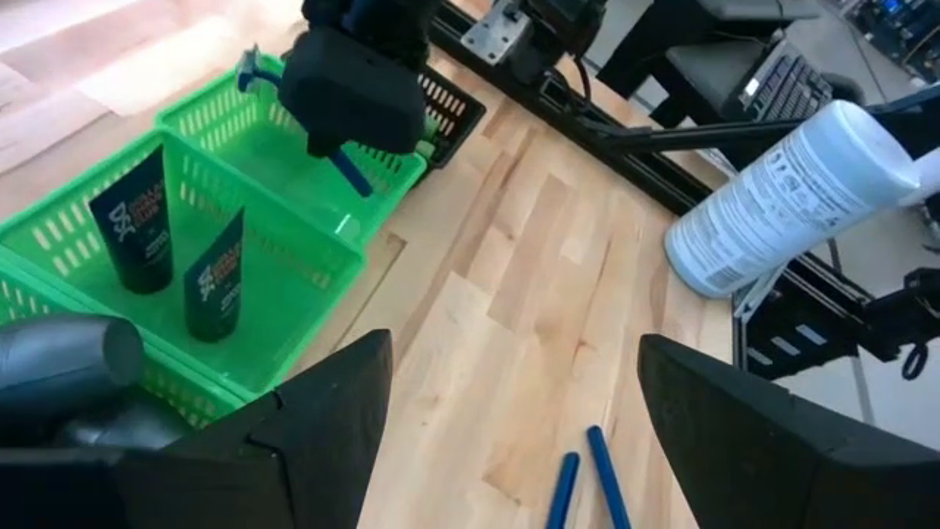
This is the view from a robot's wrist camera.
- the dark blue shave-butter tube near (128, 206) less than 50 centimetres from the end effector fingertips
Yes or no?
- yes
